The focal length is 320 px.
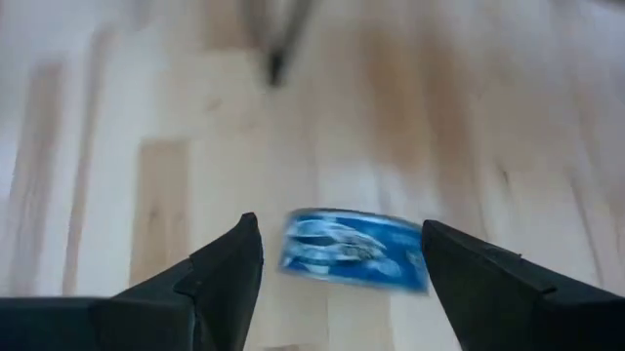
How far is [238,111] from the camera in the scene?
25.2 centimetres

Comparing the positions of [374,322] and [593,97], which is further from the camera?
[593,97]

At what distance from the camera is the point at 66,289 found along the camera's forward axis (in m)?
0.210

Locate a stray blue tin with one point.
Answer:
[356, 251]

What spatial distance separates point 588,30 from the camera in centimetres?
29.4

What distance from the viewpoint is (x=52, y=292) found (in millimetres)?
208

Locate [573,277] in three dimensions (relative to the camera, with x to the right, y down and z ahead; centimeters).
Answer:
(18.7, 7.3, 23.0)

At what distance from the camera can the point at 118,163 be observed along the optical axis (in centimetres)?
23.5

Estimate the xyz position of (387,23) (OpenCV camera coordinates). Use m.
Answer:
(0.062, -0.139, 0.284)

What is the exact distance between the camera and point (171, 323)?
5.1 centimetres

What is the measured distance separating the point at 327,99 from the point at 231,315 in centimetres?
20.9

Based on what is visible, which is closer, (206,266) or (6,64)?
(206,266)

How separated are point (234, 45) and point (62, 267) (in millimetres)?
209

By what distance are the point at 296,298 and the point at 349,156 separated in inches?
4.36

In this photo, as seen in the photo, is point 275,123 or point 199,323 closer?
point 199,323

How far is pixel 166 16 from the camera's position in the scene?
10.73 inches

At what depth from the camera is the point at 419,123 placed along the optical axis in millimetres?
258

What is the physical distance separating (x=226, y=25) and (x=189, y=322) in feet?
0.898
